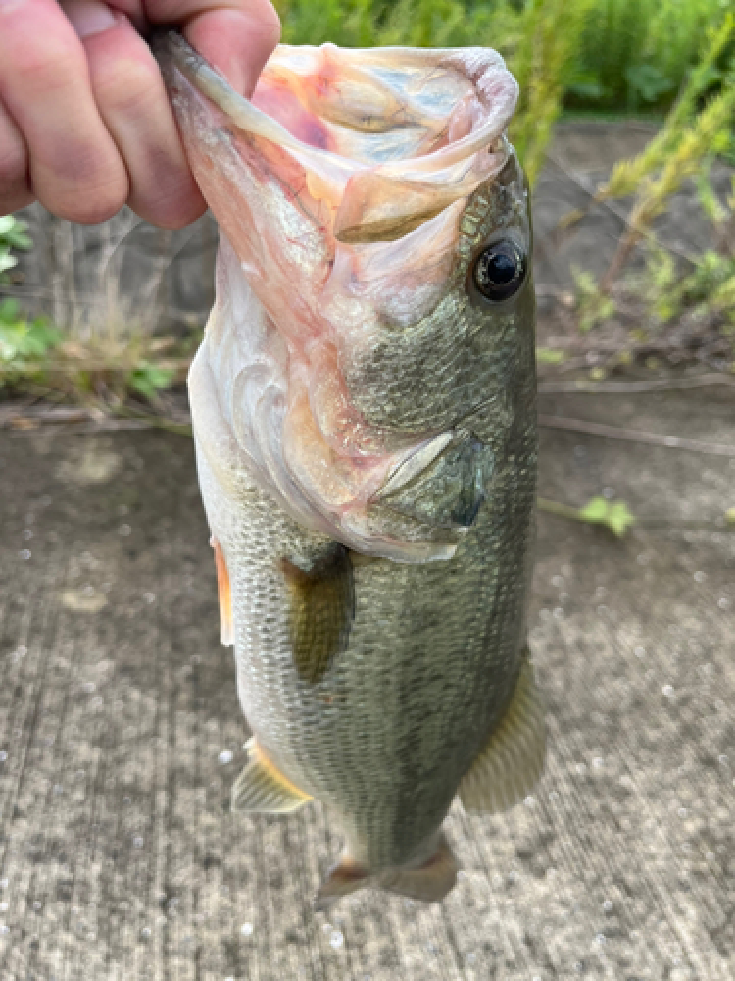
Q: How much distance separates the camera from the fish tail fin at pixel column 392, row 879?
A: Approx. 43.3cm
